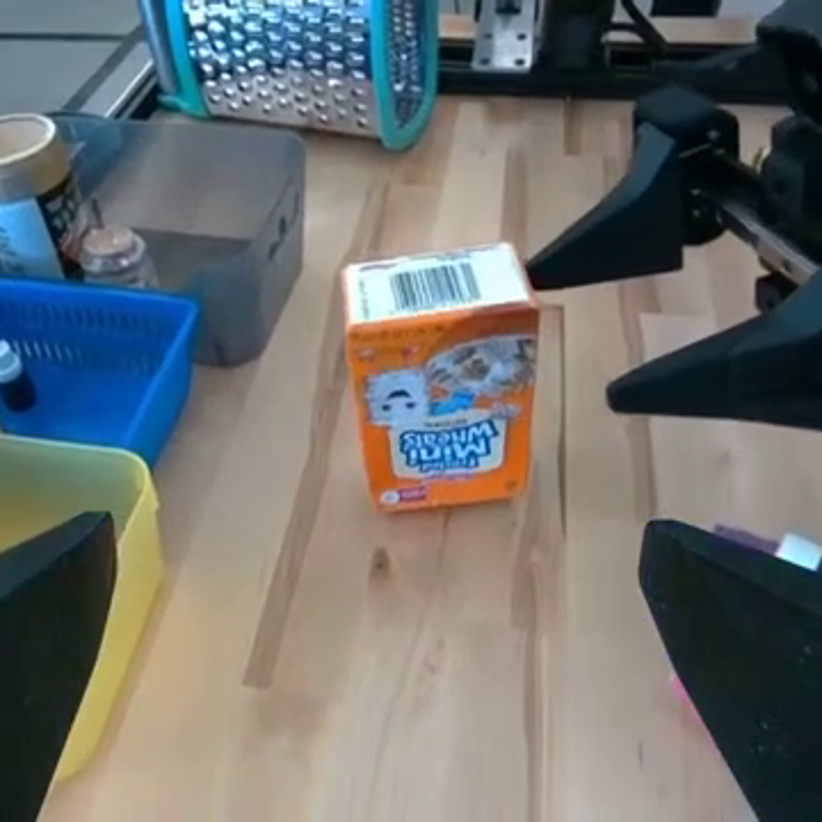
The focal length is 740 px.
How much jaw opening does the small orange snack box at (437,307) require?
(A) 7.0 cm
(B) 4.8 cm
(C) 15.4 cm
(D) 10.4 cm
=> A
